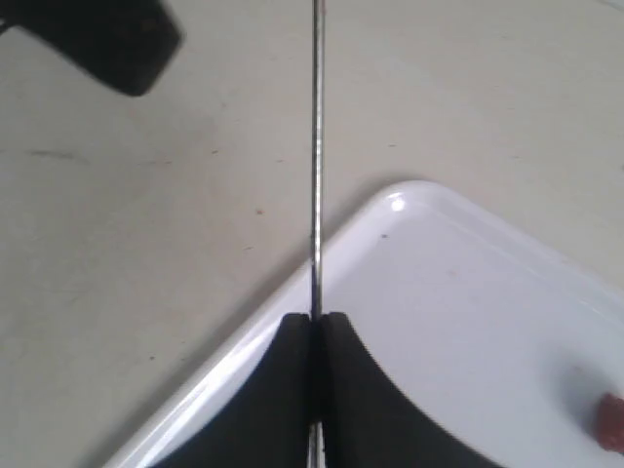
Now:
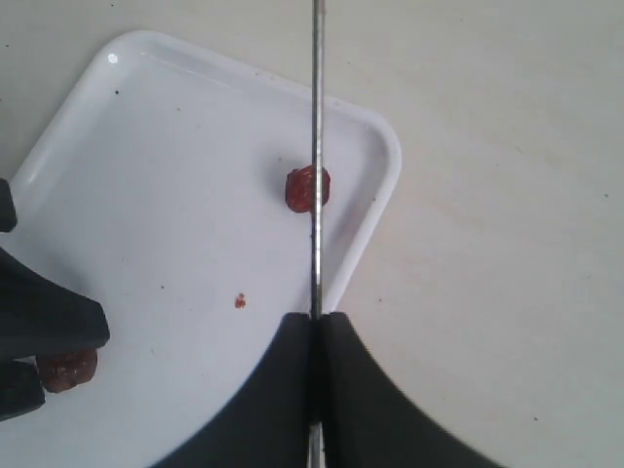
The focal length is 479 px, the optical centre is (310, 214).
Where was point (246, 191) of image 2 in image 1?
[531, 397]
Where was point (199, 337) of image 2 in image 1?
out of view
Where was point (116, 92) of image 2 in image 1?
[383, 235]
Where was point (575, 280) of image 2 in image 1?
out of view
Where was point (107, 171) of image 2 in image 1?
[364, 320]
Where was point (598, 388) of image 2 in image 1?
out of view
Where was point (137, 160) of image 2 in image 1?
[399, 317]
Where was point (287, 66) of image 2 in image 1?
[590, 258]
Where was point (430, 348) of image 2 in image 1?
out of view
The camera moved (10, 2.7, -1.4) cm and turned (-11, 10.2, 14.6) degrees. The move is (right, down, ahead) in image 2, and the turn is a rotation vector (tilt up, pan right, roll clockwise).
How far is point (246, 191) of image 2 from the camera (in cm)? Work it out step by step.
Match in image 1: (531, 397)
Lens distortion: small
With the camera's turn undone = (531, 397) rotated by (11, -10.2, -14.6) degrees = (452, 246)
Disparity in x = 452 − 246 = 206 px
Pixels from centre = 452 − 310 = 142 px
Depth = (focal length × move right − pixels from centre × move ahead) / disparity = (479 × 10 − 142 × (-1.4)) / 206 = (4790 − (-198.8)) / 206 = 4988.8 / 206 = 24.2 cm
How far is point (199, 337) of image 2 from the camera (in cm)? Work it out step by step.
Match in image 1: out of view, so can't triangulate
Depth by eye ≈ 22.7 cm
